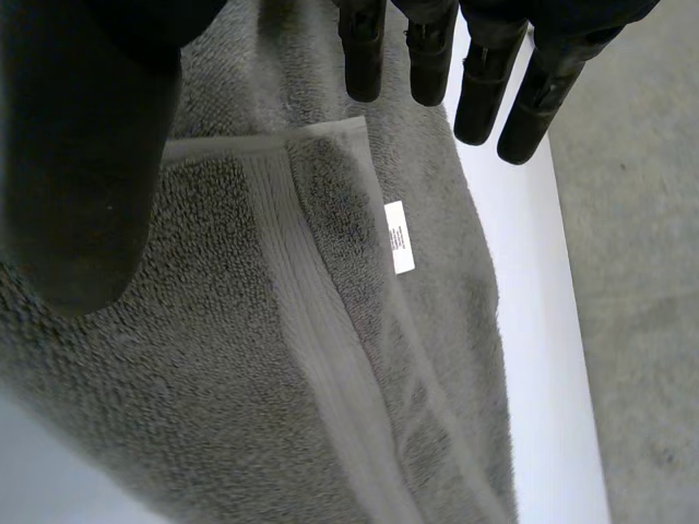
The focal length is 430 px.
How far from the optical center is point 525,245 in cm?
57.5

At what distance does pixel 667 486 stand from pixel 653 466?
0.023 m

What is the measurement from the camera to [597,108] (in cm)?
72.9

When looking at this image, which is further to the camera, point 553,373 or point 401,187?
point 553,373

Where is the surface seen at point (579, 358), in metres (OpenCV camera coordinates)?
(0.333, 0.143, 0.608)

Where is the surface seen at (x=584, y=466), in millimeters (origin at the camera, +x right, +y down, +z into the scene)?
(301, 262, 535)

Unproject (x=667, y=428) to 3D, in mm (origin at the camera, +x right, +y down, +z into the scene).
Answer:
(408, 216, 540)

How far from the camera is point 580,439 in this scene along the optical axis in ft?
1.795

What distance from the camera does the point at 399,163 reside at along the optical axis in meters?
0.297

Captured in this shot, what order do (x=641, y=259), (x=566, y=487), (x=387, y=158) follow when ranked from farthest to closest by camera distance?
(x=641, y=259) → (x=566, y=487) → (x=387, y=158)

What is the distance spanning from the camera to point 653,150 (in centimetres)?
64.9

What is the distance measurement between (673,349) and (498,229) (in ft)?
0.951

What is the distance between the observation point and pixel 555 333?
57.2 cm

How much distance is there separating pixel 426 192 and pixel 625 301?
466 millimetres

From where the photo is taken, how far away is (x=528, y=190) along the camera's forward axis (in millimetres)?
628

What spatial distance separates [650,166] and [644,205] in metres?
0.064

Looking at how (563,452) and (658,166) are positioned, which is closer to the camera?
(563,452)

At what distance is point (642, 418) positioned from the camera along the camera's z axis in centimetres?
56.0

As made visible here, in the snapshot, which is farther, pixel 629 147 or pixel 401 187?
pixel 629 147

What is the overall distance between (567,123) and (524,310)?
41.7cm

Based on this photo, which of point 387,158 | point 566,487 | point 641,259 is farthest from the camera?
point 641,259

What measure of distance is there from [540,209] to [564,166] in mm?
152

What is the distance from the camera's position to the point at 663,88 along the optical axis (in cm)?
66.6
